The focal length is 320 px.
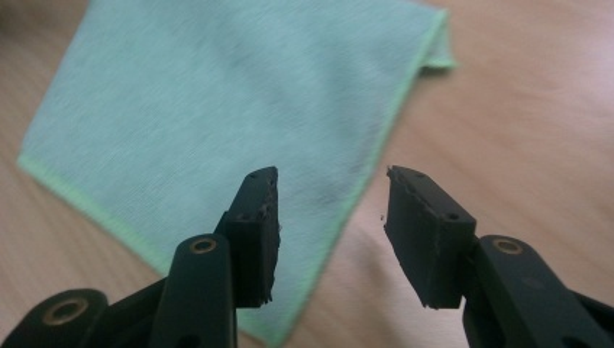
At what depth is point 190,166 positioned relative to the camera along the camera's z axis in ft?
0.536

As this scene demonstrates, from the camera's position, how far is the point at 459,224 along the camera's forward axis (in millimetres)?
69

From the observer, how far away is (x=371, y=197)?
0.496 ft

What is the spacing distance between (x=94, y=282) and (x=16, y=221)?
0.060 m

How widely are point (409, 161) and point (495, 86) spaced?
71 millimetres

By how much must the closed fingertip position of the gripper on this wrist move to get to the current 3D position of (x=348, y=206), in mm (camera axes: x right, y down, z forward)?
(11, 7, 37)

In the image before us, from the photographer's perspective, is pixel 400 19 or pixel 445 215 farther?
pixel 400 19

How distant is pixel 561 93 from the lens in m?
0.169

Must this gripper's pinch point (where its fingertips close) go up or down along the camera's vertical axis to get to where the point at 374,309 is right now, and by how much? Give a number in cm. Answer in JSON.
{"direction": "down", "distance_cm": 4.7}

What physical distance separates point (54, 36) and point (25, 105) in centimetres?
6.1

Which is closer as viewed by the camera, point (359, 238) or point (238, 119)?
point (359, 238)

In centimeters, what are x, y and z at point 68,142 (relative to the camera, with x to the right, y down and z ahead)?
(-13.6, -1.8, 17.9)

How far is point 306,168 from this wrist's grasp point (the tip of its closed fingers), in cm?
4.3

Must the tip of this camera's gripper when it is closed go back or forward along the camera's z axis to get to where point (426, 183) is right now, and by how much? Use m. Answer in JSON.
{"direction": "back", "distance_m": 0.025}

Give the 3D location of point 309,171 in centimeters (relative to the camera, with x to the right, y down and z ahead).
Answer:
(0.2, -0.1, 15.3)

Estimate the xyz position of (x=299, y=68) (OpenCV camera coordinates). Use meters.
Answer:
(-0.004, -0.056, 0.166)

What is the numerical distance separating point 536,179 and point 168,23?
0.715ft

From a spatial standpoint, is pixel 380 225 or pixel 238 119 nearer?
pixel 380 225

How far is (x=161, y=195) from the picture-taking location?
0.161 metres

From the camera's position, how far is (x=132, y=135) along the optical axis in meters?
0.176

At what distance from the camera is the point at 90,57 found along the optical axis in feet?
0.646

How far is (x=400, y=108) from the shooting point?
17.1 cm

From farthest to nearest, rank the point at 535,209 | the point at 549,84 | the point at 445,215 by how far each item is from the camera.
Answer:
the point at 549,84 > the point at 535,209 > the point at 445,215

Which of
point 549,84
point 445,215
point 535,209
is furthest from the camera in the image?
point 549,84

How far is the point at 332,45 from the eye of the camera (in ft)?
0.548

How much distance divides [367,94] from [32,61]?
0.743 ft

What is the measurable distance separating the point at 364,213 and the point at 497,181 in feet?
0.217
